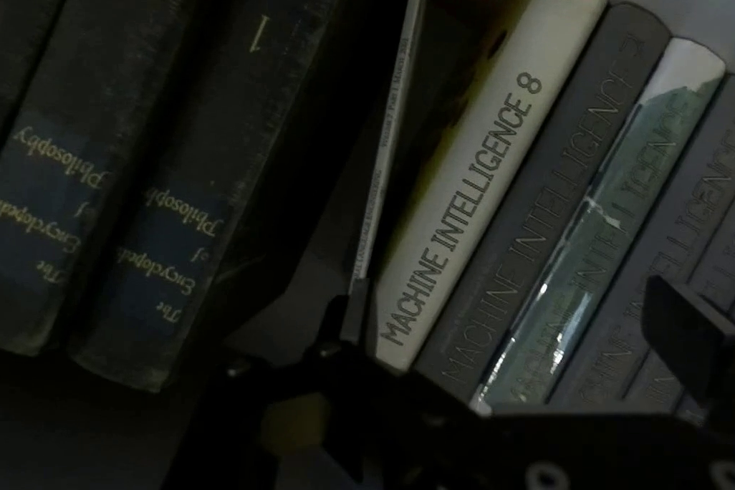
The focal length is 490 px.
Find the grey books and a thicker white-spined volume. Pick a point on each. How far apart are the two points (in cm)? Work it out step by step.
Grey books: pixel (680, 210), depth ≈ 29.1 cm
Thicker white-spined volume: pixel (493, 167), depth ≈ 28.7 cm
Difference across the image ≈ 11.4 cm
Depth difference = 29.1 - 28.7 = 0.4 cm
Total distance = √(difference across the image² + depth difference²) = √(11.4² + 0.4²) = 11.4 cm
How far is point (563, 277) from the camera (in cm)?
28.8
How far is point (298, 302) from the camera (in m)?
0.447
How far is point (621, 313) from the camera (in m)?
0.295
